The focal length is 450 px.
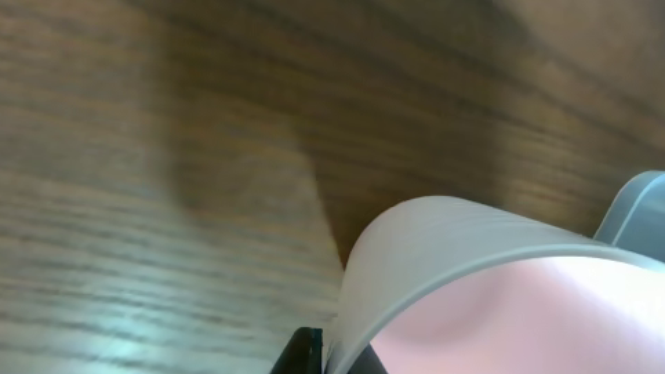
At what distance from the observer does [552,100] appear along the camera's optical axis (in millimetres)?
169

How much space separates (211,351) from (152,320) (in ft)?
0.075

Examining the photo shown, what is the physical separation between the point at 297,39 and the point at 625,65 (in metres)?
0.128

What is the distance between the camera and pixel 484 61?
160 mm

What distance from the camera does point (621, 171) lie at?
182mm

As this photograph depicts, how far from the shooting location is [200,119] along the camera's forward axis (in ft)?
0.459

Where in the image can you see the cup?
(537, 342)

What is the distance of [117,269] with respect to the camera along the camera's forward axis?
14.1 centimetres

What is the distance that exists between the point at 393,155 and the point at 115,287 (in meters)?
0.102

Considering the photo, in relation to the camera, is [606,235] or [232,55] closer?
[232,55]

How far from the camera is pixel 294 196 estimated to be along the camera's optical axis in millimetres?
151

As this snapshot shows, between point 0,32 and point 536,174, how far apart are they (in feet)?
0.598

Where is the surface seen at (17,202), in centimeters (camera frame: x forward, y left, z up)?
(13.0, 9.5, -0.5)

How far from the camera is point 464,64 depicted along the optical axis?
0.521 feet

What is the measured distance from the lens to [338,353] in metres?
0.078

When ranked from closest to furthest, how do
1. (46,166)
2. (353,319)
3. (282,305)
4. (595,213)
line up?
(353,319) < (46,166) < (282,305) < (595,213)

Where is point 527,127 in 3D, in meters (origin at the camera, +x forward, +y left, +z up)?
(0.169, -0.072, 0.022)
